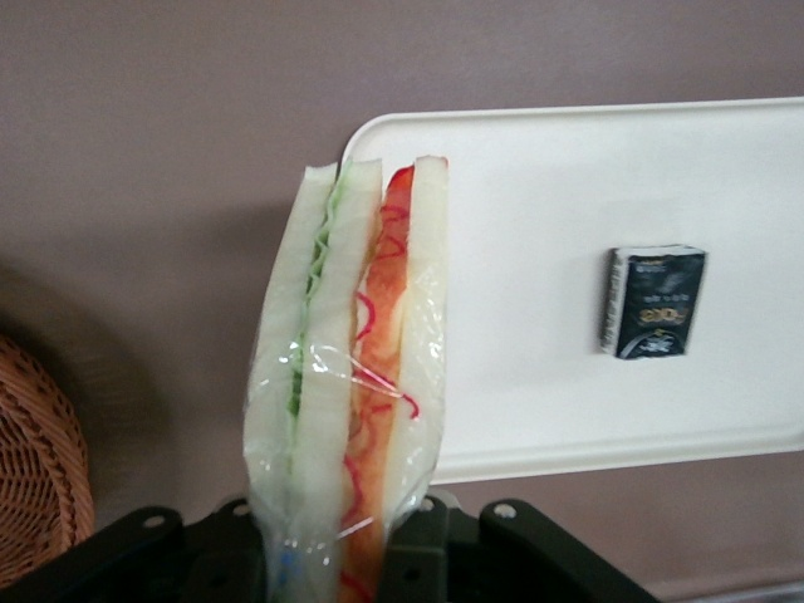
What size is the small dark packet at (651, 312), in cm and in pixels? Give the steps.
Real size ≈ 7.6 cm
Opposite edges: (646, 357), (659, 246)
Size in the image = √((659 - 646)² + (357 - 246)²) = 112 px
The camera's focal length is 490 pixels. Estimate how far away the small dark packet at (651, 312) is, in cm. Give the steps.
Depth = focal length × real size / size in the image = 490 × 7.6 / 112 = 33.2 cm
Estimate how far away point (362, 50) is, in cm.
28.2
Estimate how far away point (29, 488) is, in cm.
34.1
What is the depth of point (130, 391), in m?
0.342
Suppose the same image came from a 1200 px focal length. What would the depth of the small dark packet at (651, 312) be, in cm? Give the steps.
Depth = focal length × real size / size in the image = 1200 × 7.6 / 112 = 81.4 cm
